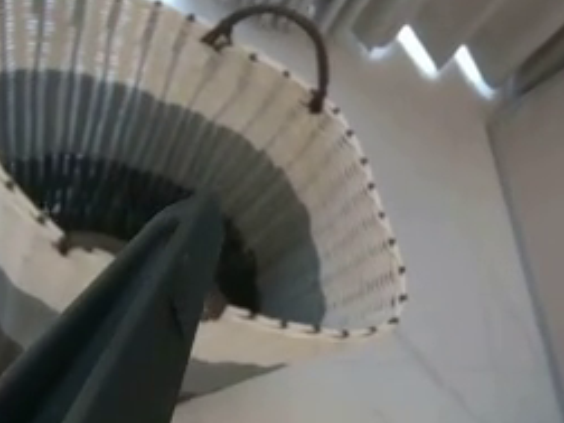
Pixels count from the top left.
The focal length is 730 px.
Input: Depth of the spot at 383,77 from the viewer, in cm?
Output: About 235.1 centimeters
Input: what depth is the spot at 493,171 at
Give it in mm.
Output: About 2418 millimeters
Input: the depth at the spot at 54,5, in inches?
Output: About 44.5 inches
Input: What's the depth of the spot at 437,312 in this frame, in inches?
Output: About 79.4 inches
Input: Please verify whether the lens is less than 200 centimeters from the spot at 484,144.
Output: No
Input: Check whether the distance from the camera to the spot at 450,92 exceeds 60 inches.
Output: Yes
